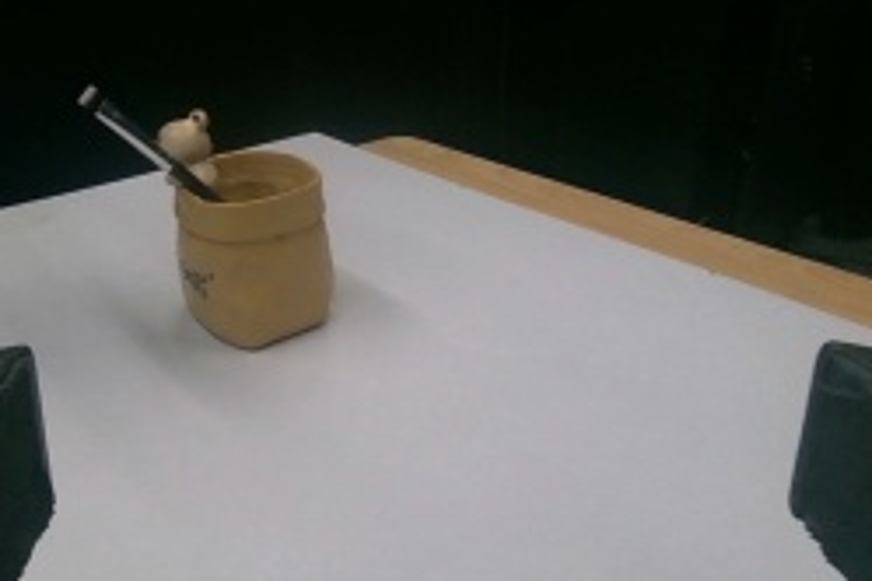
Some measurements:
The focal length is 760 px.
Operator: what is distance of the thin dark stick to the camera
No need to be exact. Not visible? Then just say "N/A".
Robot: 34 cm
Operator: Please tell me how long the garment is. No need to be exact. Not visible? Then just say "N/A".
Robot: N/A
